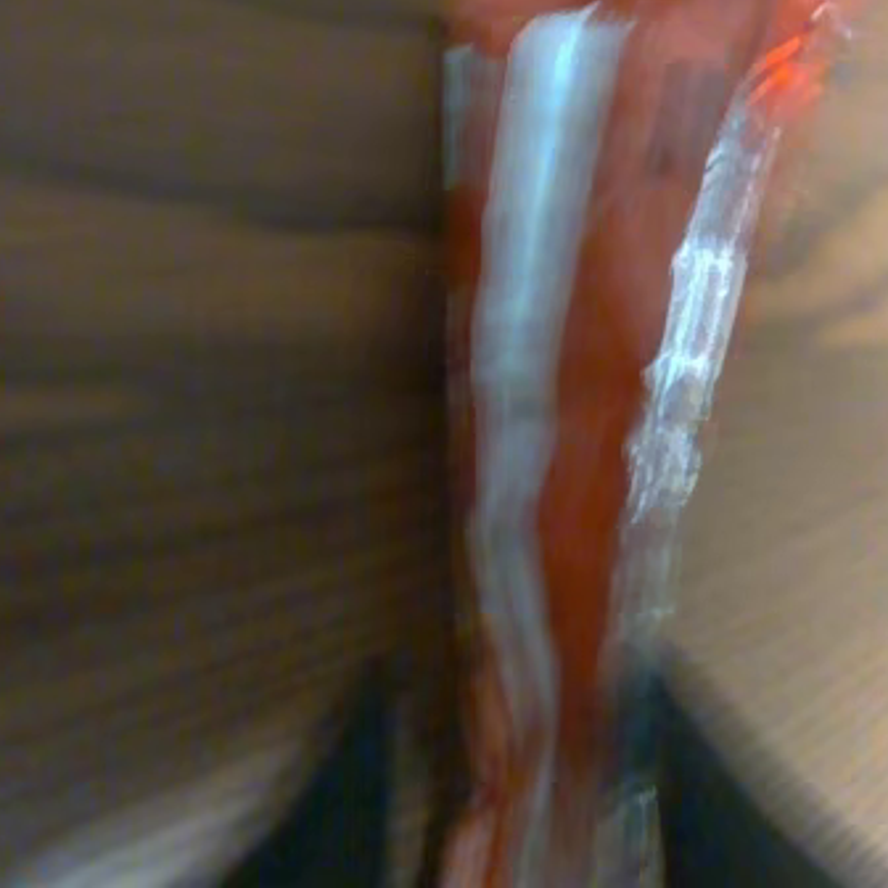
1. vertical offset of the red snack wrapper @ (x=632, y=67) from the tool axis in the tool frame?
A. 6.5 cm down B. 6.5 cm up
B.
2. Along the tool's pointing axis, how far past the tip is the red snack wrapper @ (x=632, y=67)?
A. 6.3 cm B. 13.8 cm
A.
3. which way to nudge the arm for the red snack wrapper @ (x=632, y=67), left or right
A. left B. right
B.
